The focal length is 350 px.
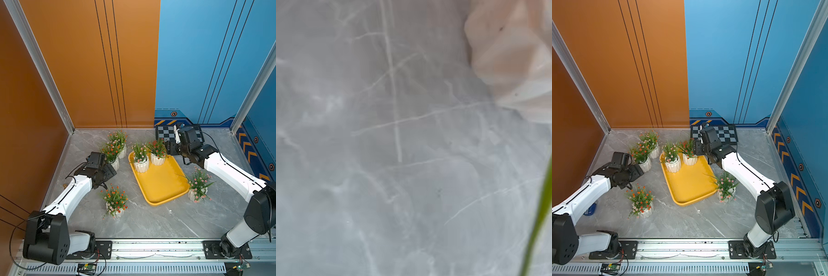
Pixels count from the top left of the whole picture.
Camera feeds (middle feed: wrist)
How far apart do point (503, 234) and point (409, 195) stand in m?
0.055

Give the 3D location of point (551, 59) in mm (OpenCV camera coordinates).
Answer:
(46, -25, 112)

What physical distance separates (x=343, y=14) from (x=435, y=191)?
8.9 cm

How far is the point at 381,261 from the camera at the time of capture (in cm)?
17.8

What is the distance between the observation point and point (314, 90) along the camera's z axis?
6.75 inches

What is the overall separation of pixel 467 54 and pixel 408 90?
0.035 meters

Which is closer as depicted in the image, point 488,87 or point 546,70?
point 546,70

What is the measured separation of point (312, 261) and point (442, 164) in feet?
0.237

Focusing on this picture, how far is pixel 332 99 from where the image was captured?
0.173m

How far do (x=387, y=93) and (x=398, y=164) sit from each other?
32 millimetres

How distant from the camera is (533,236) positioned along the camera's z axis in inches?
7.27

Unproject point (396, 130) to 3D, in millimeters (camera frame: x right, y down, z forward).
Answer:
(-7, -4, 176)

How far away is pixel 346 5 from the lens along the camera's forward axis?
0.171 m

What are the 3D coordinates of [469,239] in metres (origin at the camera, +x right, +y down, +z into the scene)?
(0.030, 0.050, 0.183)

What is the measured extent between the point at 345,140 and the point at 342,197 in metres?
0.025

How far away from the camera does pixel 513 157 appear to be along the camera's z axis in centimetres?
18.4

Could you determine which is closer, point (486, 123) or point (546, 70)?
point (546, 70)

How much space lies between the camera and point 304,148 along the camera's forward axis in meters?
0.172

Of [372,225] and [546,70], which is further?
[372,225]

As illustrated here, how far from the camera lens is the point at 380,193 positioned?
177 mm

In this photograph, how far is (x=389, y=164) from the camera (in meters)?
0.177
